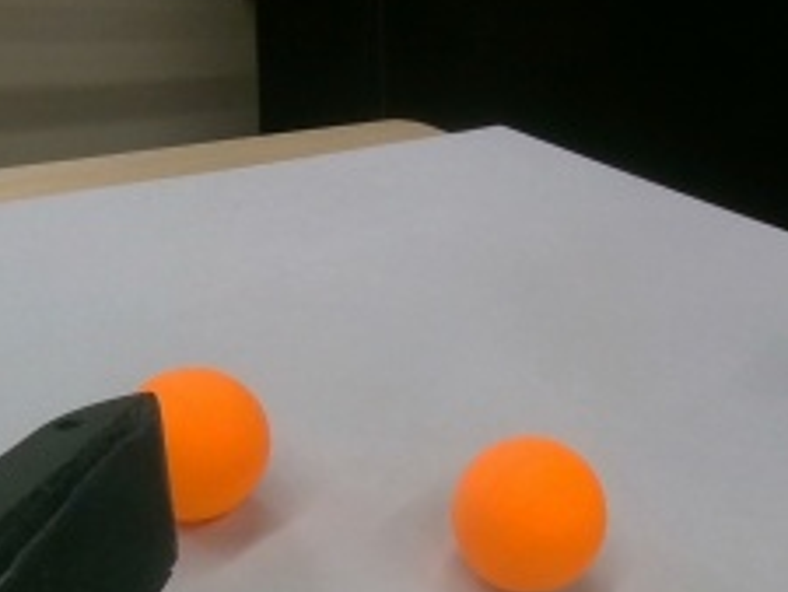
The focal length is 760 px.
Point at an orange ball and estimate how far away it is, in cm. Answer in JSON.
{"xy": [530, 495], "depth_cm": 18.3}
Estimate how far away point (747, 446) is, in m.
0.279
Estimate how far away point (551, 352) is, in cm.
31.7
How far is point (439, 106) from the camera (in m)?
1.230
